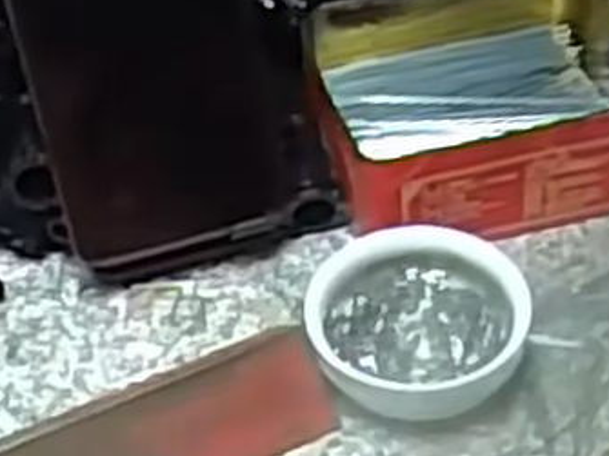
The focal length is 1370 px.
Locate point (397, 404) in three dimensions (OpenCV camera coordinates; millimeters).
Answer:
(30, 56, 435)

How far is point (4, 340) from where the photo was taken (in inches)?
19.00

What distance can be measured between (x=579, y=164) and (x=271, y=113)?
0.11m

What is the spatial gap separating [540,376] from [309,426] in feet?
0.26

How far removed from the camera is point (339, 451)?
1.431 ft

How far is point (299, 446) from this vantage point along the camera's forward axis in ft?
1.44

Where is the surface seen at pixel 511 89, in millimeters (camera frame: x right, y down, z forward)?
(87, -58, 567)

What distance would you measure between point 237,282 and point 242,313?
0.051ft

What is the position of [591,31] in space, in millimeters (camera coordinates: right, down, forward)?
(117, -80, 552)

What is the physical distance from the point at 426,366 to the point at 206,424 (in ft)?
0.24

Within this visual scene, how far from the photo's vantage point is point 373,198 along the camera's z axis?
1.563 ft

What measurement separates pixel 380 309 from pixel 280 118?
0.262 ft

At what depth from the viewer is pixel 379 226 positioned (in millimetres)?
477

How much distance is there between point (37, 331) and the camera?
0.49 meters

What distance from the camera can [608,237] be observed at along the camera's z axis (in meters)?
0.50

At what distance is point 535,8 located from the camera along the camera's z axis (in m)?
0.56

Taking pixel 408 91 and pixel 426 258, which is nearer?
pixel 426 258

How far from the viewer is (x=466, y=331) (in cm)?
45.6

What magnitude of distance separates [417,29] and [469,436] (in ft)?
0.62
